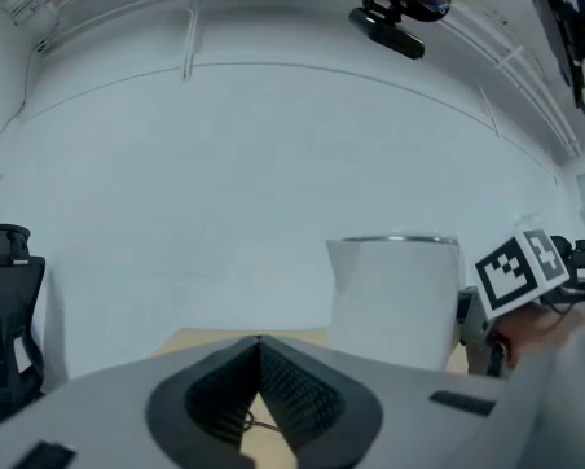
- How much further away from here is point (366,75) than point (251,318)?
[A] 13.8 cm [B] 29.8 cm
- [B] 29.8 cm
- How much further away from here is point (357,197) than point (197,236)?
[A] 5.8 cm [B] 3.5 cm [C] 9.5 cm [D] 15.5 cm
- [D] 15.5 cm
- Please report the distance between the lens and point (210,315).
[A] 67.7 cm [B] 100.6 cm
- [A] 67.7 cm
